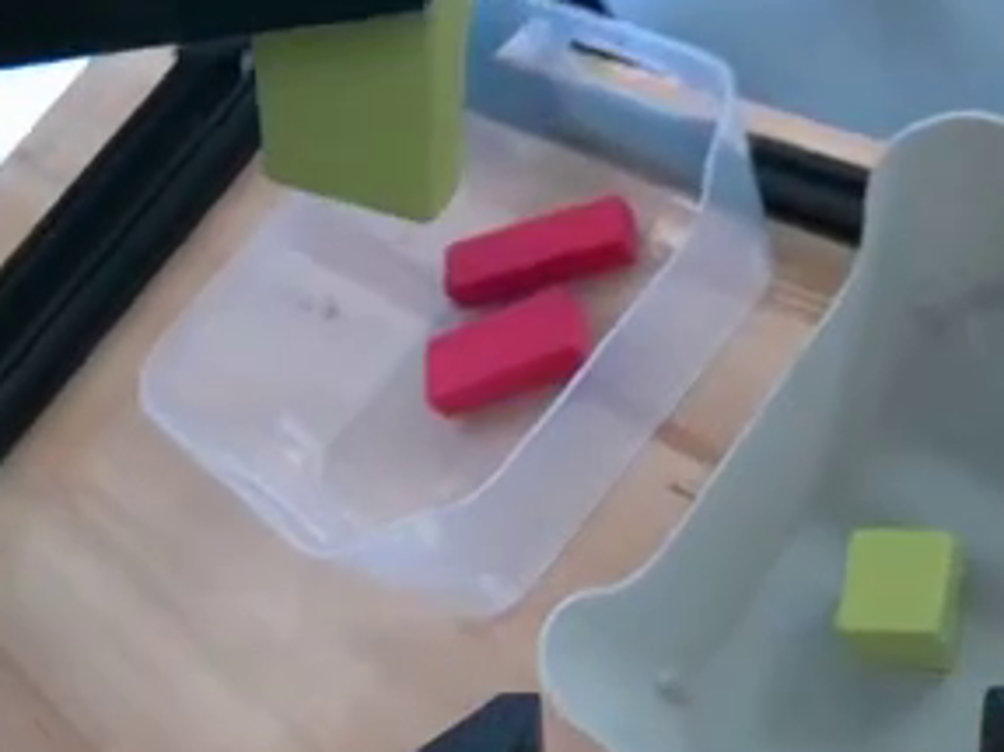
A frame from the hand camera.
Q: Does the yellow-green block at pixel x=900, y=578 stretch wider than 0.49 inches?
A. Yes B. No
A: A
